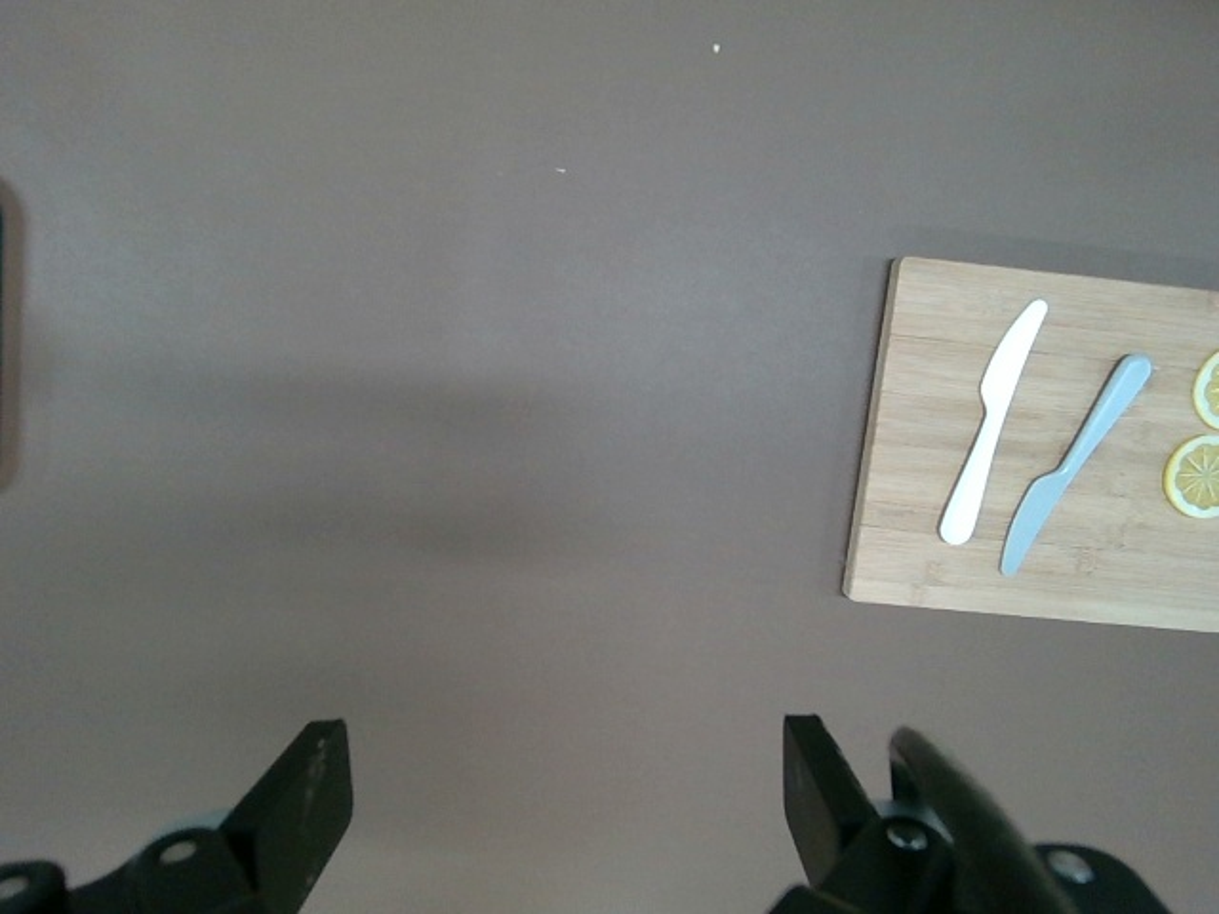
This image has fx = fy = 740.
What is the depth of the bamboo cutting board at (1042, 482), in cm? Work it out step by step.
Physical span ≈ 23.9 cm
Edge pixels: (1030, 615), (1063, 274)
Apparent span = √((1063 − 1030)² + (615 − 274)²) = 343 px
Depth = focal length × physical span / apparent span = 740 × 23.9 / 343 = 51.6 cm
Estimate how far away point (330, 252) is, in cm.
48.1
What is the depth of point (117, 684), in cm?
51.9
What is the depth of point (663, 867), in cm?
55.6
